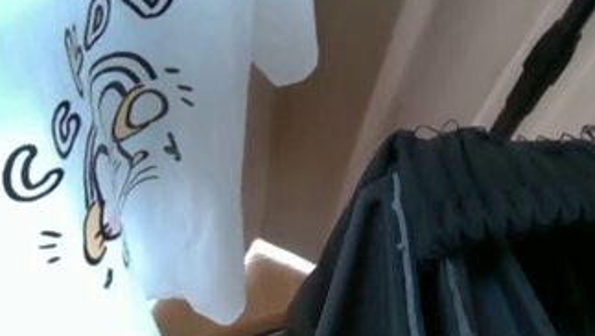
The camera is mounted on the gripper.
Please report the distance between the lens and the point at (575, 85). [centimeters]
88.9 centimeters.
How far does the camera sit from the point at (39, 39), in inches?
11.9 inches.
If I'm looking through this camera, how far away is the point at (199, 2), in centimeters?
42.2 centimeters.
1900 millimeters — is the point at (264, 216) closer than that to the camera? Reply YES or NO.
YES.
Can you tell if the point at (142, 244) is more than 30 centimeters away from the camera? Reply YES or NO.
YES.
